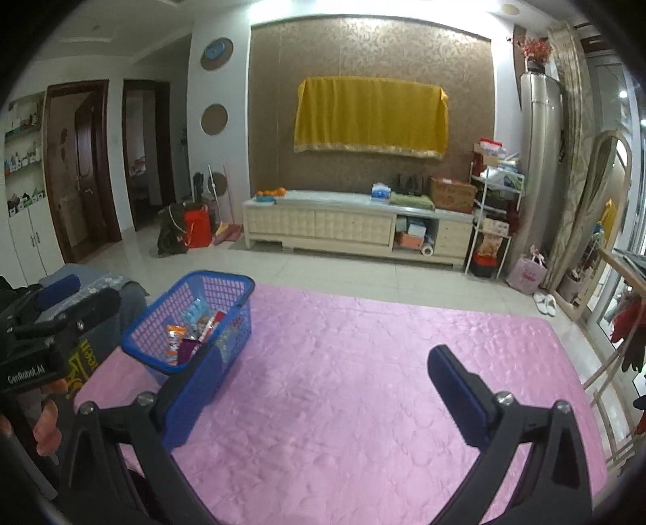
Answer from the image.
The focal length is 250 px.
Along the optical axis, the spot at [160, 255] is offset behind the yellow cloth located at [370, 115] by 0.33 m.
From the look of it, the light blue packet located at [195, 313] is 0.48 m from the camera.
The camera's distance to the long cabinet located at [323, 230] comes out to 1.78 m.
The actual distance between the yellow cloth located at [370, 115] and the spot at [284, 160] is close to 0.81 m.
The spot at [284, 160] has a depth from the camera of 1.93 m.
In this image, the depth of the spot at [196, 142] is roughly 1.90 m.
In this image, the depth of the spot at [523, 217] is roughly 1.35 m.
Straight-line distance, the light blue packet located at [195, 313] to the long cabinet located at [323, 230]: 1.39 m.
